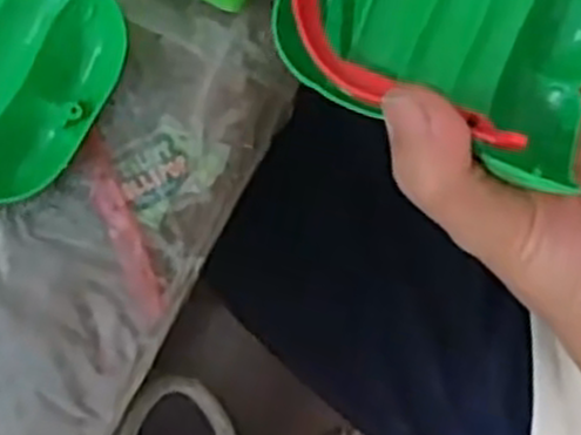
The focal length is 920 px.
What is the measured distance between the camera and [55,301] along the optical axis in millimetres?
287

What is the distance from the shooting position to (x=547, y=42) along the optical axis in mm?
291

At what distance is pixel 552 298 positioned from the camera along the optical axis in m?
0.28

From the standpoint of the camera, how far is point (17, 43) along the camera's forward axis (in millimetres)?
272

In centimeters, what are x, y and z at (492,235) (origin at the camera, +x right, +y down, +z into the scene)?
(5.7, 0.5, 26.9)

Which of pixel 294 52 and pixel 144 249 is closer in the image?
pixel 294 52

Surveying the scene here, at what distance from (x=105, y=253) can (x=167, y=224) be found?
2.2 centimetres

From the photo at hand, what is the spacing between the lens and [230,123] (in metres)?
0.30

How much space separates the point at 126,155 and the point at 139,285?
0.04 metres

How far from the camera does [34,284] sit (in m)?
0.29

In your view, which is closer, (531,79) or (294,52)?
(294,52)

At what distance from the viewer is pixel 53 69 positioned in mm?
287

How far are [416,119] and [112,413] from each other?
135 mm

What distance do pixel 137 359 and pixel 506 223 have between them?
12.1 centimetres

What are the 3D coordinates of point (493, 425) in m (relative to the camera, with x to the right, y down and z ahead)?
(0.083, 0.085, 0.400)

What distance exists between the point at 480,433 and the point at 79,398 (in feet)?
0.62

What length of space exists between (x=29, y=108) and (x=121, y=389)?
9.3 cm

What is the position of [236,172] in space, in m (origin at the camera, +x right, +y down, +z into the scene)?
(-0.018, -0.015, 0.301)

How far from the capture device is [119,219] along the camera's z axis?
292 mm

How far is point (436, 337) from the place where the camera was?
406mm
